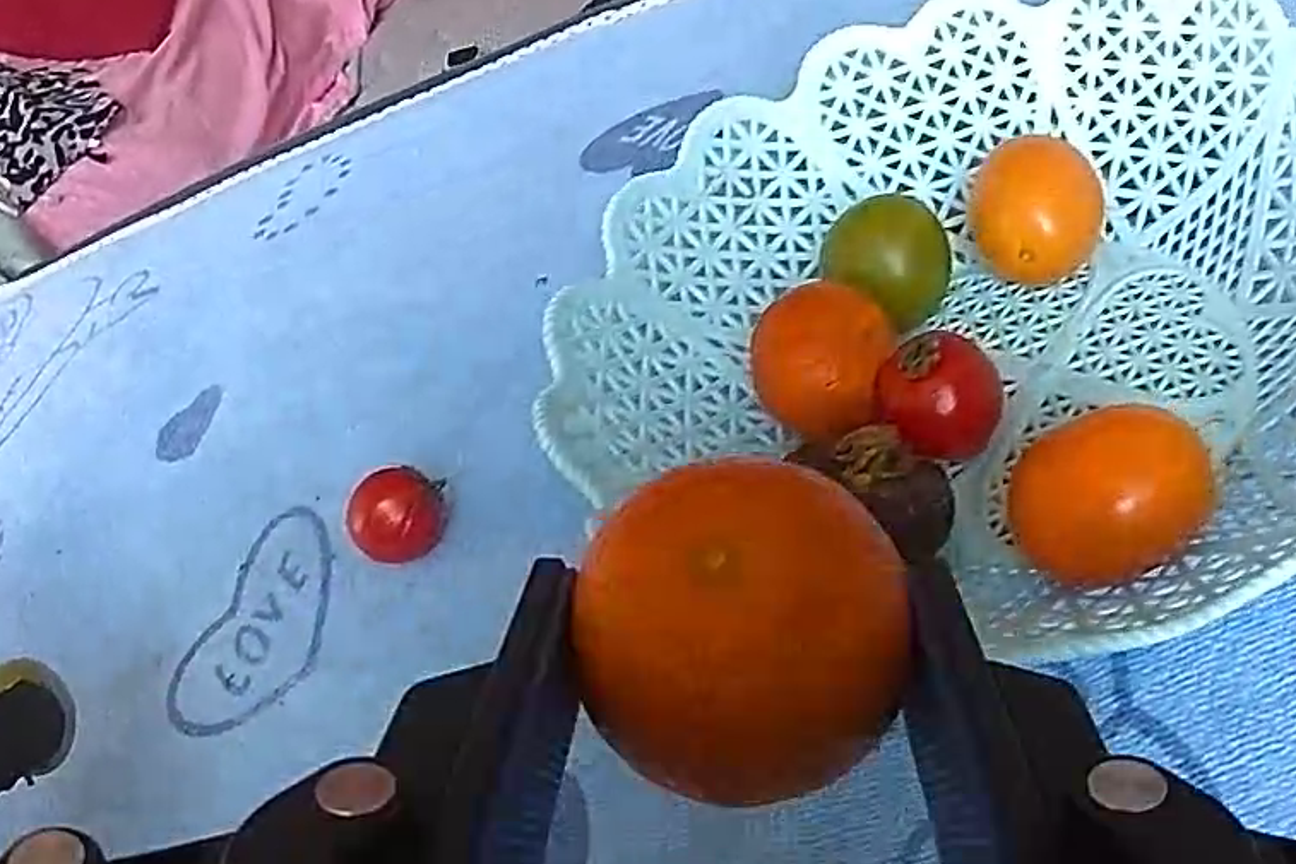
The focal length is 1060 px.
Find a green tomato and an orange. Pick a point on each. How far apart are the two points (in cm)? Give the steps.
Green tomato: pixel (891, 245), depth ≈ 26.5 cm
Orange: pixel (738, 599), depth ≈ 10.2 cm
Gap in the image plane ≈ 6.2 cm
Depth gap = 26.5 − 10.2 = 16.3 cm
Total distance = √(gap in the image plane² + depth gap²) = √(6.2² + 16.3²) = 17.4 cm
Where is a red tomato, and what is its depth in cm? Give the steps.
Location: (937, 390)
Edge pixels: (897, 349), (989, 441)
Size in pixels = √((989 − 897)² + (441 − 349)²) = 130 px
True size ≈ 2.9 cm
Depth = focal length × true size / size in pixels = 1060 × 2.9 / 130 = 23.6 cm
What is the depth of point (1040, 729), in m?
0.087
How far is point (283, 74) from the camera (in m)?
1.683
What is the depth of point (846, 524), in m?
0.110
